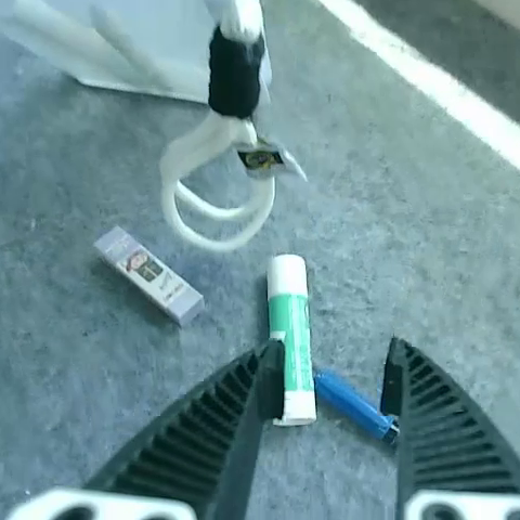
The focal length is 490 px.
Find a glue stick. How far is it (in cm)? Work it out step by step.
Pixel: (287, 276)
Opposite edges: (286, 254), (295, 425)
Size in pixels = √((295 - 286)² + (425 - 254)²) = 171 px
Actual size ≈ 8.3 cm
Depth = focal length × actual size / size in pixels = 490 × 8.3 / 171 = 23.8 cm
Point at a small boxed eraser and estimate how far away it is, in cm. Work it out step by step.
Pixel: (159, 282)
Opposite edges: (104, 235), (196, 314)
Size in pixels = √((196 - 104)² + (314 - 235)²) = 121 px
Actual size ≈ 6.1 cm
Depth = focal length × actual size / size in pixels = 490 × 6.1 / 121 = 24.7 cm
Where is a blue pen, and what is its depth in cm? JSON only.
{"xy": [333, 389], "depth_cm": 22.4}
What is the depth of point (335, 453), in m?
0.220
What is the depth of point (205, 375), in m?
0.230
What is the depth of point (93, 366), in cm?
22.6
